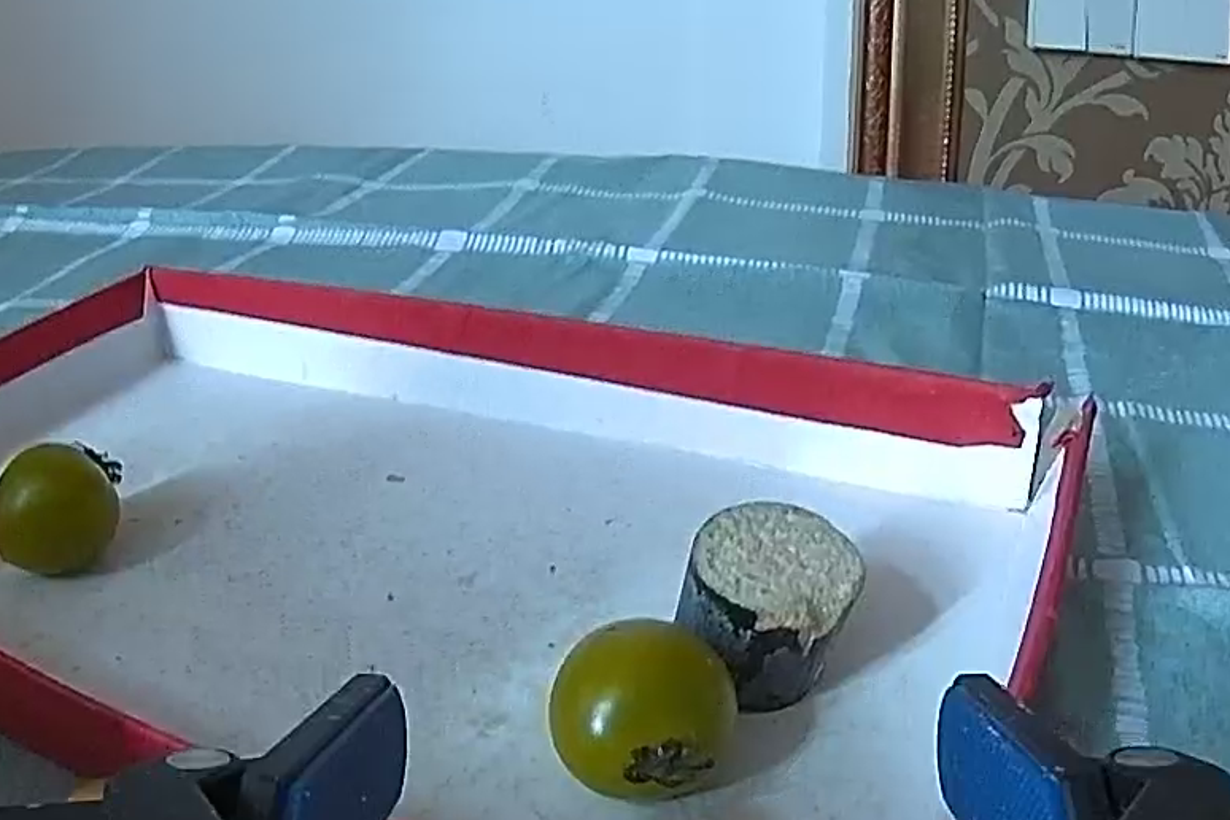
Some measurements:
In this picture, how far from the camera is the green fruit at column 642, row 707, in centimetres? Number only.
20.3

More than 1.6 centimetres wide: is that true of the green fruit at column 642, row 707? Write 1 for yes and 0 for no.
1

